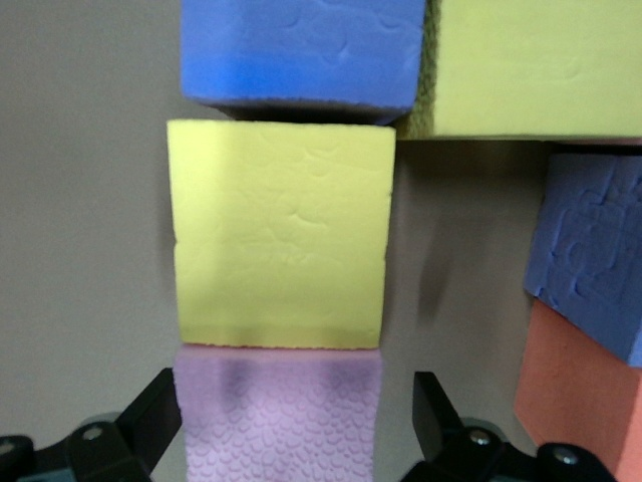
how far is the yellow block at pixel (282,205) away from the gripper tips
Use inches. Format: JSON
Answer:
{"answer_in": 3.8}
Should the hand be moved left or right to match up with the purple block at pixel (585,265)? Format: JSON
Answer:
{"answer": "right"}
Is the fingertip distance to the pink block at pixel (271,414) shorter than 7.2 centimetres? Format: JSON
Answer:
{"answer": true}
